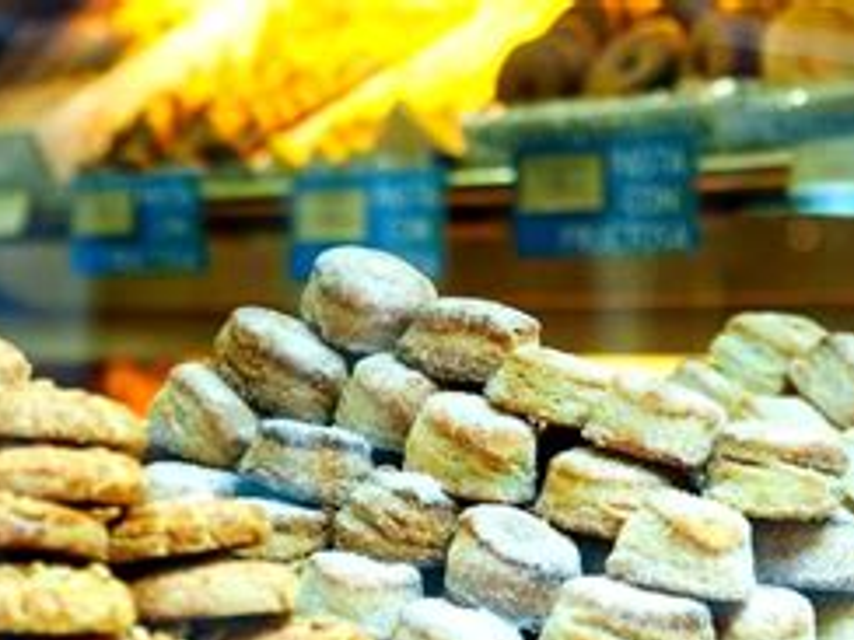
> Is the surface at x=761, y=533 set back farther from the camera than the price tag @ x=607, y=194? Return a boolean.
false
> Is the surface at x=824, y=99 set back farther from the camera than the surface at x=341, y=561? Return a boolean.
true
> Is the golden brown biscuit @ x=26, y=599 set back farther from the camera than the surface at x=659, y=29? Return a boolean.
false
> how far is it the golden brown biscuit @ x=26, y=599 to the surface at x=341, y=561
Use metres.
It comes to 0.17 m.
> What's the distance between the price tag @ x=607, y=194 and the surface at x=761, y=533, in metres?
It's about 0.40 m.
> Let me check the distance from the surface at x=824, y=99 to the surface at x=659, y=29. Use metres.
I get 0.15 m.
